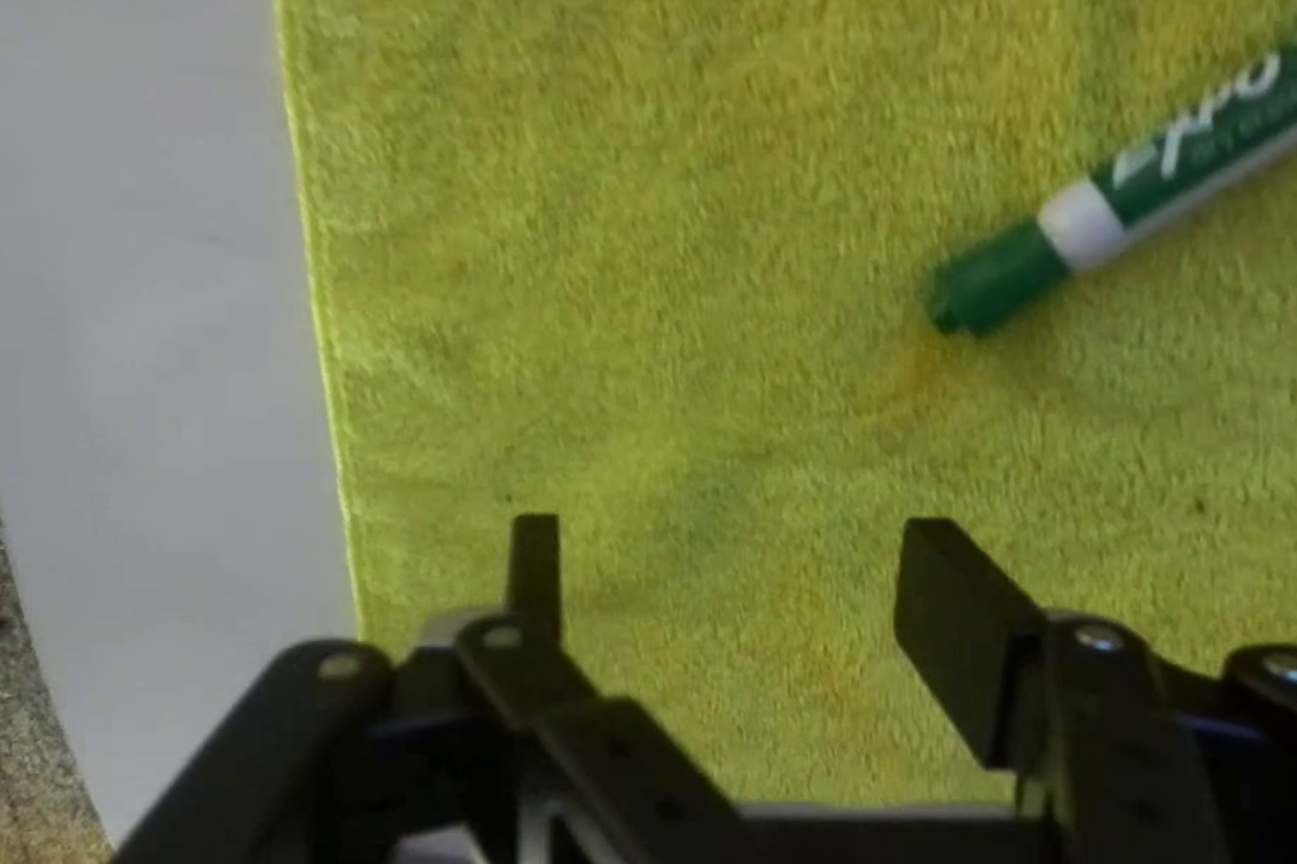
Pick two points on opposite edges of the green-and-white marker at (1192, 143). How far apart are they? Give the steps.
Actual size ≈ 1.7 cm
Edge pixels: (1175, 117), (1221, 189)
Size in pixels = √((1221 - 1175)² + (189 - 117)²) = 85 px
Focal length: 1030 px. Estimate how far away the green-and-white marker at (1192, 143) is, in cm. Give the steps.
Depth = focal length × actual size / size in pixels = 1030 × 1.7 / 85 = 20.6 cm
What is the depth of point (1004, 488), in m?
0.269
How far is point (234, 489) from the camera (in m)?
0.314
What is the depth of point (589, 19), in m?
0.221
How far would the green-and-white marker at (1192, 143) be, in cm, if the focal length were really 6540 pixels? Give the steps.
Depth = focal length × actual size / size in pixels = 6540 × 1.7 / 85 = 130.8 cm
